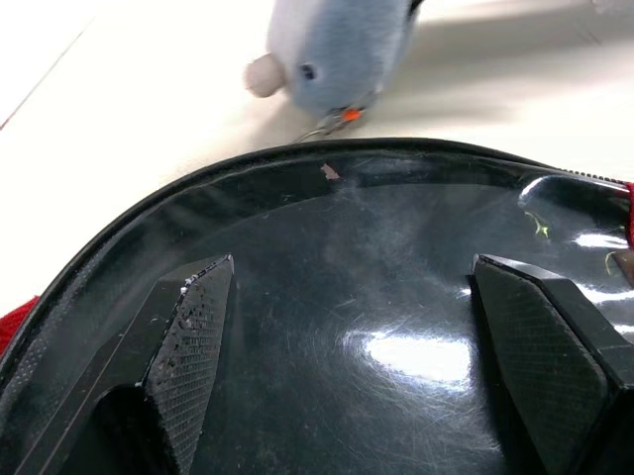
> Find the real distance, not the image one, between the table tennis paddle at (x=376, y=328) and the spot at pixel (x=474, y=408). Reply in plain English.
Measured in 3D, the distance from the table tennis paddle at (x=376, y=328) to the spot at pixel (x=474, y=408) is 28 millimeters.
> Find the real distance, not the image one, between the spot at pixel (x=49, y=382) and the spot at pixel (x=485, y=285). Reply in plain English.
Measured in 3D, the distance from the spot at pixel (x=49, y=382) to the spot at pixel (x=485, y=285) is 112 millimeters.
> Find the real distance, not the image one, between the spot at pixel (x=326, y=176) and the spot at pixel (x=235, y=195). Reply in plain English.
Measured in 3D, the distance from the spot at pixel (x=326, y=176) to the spot at pixel (x=235, y=195) is 30 millimeters.
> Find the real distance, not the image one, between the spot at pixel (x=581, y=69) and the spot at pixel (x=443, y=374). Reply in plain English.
Measured in 3D, the distance from the spot at pixel (x=581, y=69) to the spot at pixel (x=443, y=374) is 148 millimeters.
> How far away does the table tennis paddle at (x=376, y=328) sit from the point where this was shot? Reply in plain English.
The image puts the table tennis paddle at (x=376, y=328) at a depth of 99 millimeters.
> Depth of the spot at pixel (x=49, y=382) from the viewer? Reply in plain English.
The distance between the lens and the spot at pixel (x=49, y=382) is 97 millimeters.
